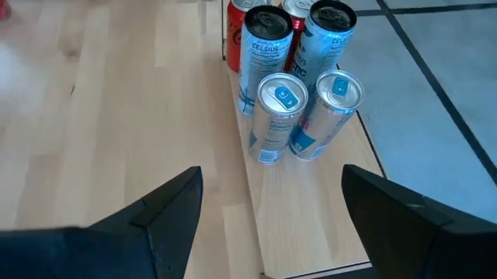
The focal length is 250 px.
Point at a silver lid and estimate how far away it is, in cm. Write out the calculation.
Position in the image: (282, 91)
Edge pixels: (258, 93), (307, 93)
Size in pixels = 307 - 258 = 49 px
Real size ≈ 5.0 cm
Depth = focal length * real size / size in pixels = 250 * 5.0 / 49 = 25.5 cm
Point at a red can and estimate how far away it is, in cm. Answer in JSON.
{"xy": [235, 15], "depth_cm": 34.3}
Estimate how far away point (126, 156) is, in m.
0.399
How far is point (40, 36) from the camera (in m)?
0.507
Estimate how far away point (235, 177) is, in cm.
39.7
